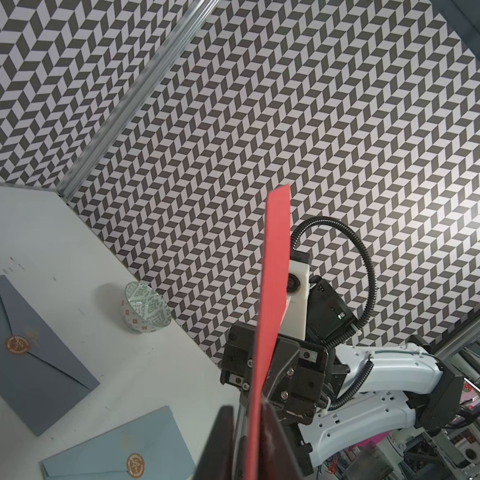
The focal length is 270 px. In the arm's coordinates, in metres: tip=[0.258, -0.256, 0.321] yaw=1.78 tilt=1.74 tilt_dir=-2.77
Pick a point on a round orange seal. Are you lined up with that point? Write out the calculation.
Round orange seal: pixel (134, 459)
Where the gripper would land, going straight down: below the image
Error right in the image ≈ 0.092 m
Error up in the image ≈ 0.237 m
Image right, in the arm's axes = (cos(yaw), sin(yaw)) = (cos(1.78), sin(1.78)) = (-0.208, 0.978)
Image up, in the arm's axes = (-sin(yaw), cos(yaw)) = (-0.978, -0.208)
Move = error right × image right + error up × image up = 0.092 × (-0.208, 0.978) + 0.237 × (-0.978, -0.208) = (-0.251, 0.041) m
Goal = tip + move = (0.258, -0.256) + (-0.251, 0.041) = (0.007, -0.215) m
Length of the move = √((-0.251)² + 0.041²) = 0.254 m
Lined up (within 0.02 m)? 0.254 ≥ 0.02, so no
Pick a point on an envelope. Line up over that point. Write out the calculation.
Envelope: pixel (2, 335)
Where the gripper would land, going straight down: below the image
Error right in the image ≈ -0.153 m
Error up in the image ≈ 0.258 m
Image right, in the arm's axes = (cos(yaw), sin(yaw)) = (cos(1.78), sin(1.78)) = (-0.208, 0.978)
Image up, in the arm's axes = (-sin(yaw), cos(yaw)) = (-0.978, -0.208)
Move = error right × image right + error up × image up = -0.153 × (-0.208, 0.978) + 0.258 × (-0.978, -0.208) = (-0.221, -0.203) m
Goal = tip + move = (0.258, -0.256) + (-0.221, -0.203) = (0.037, -0.459) m
Length of the move = √((-0.221)² + (-0.203)²) = 0.300 m
Already lined up (within 0.02 m)? 0.300 ≥ 0.02, so no
